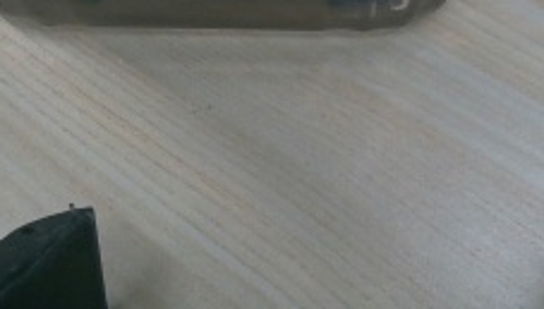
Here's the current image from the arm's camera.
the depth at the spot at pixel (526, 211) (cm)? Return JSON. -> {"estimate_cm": 10.4}
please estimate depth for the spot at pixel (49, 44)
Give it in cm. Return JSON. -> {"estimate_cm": 13.5}
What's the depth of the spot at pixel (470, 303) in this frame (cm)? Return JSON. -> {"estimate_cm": 9.5}
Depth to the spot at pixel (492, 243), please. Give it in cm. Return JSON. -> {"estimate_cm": 10.1}
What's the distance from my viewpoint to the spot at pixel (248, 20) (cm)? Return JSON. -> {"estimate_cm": 13.5}
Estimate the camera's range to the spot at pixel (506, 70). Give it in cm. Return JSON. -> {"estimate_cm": 12.3}
